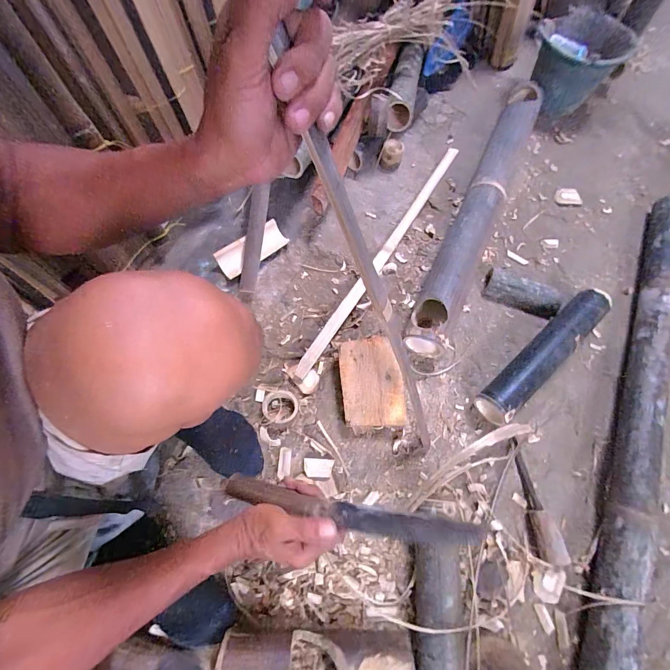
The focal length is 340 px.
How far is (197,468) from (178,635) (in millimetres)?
230

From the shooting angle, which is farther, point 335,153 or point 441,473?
point 335,153

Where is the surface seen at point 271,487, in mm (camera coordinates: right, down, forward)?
(-80, 193, 428)

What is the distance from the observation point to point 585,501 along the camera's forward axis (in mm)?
610

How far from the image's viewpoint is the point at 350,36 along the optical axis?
0.718m

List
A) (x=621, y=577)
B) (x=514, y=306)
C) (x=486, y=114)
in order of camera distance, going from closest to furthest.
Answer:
(x=621, y=577) < (x=514, y=306) < (x=486, y=114)

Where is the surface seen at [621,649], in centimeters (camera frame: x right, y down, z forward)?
(40.9, 44.9, 48.2)

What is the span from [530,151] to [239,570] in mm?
1162

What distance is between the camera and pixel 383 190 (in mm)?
861

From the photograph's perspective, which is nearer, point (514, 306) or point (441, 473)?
point (441, 473)

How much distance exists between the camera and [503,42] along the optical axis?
979 millimetres

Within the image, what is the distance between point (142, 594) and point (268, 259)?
59.7 centimetres

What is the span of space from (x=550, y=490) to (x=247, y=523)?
0.551 meters

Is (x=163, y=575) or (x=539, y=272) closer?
(x=163, y=575)

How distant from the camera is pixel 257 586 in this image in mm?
538

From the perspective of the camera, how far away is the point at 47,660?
275 mm

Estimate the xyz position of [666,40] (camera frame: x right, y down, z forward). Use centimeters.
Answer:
(88.2, -78.5, 89.8)

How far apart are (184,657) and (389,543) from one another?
0.347 meters

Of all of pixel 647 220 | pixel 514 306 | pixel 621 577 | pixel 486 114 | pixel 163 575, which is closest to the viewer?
pixel 163 575

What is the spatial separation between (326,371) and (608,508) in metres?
0.552

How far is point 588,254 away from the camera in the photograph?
31.28 inches

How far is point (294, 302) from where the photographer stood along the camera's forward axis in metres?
0.748

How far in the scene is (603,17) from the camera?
97.5cm
